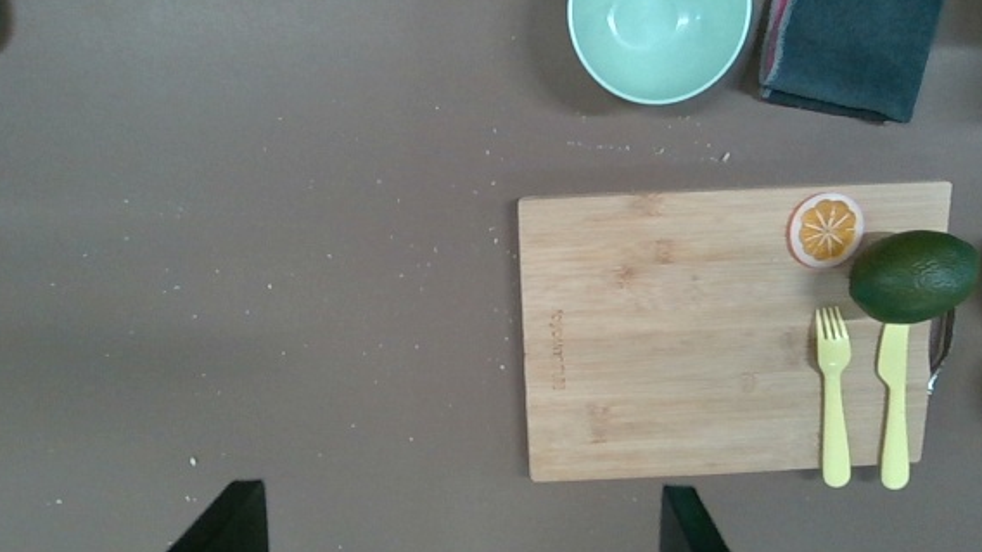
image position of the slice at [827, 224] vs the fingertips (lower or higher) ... Higher
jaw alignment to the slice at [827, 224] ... Right: 9.8 in, up: 1.8 in
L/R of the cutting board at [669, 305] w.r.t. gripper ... Right
